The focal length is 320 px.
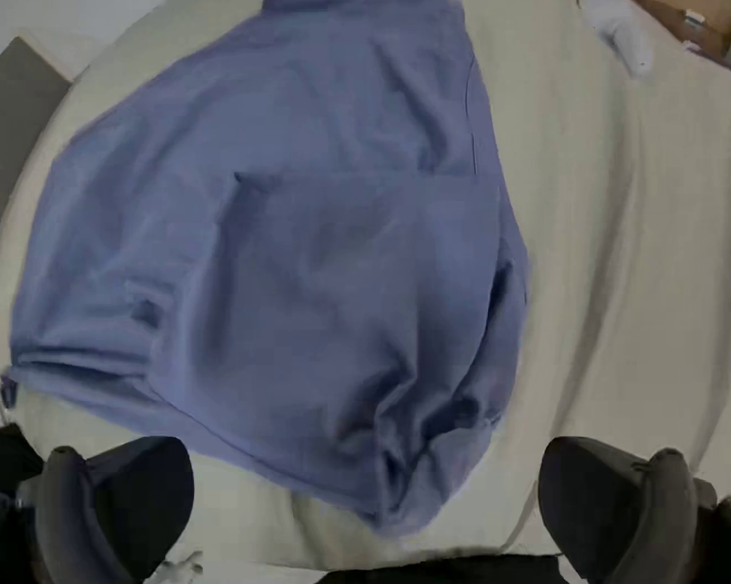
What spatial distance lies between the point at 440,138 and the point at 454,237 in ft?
0.228

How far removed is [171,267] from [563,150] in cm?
29.4

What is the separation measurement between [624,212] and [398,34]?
240mm

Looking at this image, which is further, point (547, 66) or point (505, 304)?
point (547, 66)

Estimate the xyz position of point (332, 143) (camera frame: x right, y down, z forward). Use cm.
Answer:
(-2.3, -10.4, 20.5)

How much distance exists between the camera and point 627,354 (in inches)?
5.35

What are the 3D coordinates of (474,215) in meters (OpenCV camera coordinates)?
(0.064, -0.045, 0.175)

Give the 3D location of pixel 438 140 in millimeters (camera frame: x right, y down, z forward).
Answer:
(47, -98, 187)

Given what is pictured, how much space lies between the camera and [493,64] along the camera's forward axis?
0.642ft

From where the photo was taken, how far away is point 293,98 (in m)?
0.229

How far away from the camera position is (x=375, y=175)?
196 mm

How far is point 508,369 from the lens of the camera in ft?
0.515

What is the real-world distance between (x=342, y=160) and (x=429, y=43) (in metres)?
0.145

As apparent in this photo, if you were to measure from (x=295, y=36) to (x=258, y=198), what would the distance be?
215mm

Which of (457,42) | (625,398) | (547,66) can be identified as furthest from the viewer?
(457,42)

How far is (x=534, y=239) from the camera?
16.1 centimetres

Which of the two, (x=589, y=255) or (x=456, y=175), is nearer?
(x=589, y=255)

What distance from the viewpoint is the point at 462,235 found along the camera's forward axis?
175mm

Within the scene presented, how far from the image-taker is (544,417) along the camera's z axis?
14.3 centimetres

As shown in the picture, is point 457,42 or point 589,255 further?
point 457,42

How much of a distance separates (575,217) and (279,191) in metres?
0.194

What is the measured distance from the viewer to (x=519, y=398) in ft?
0.502

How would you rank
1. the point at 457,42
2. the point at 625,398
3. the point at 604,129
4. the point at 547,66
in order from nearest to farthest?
the point at 625,398 → the point at 604,129 → the point at 547,66 → the point at 457,42
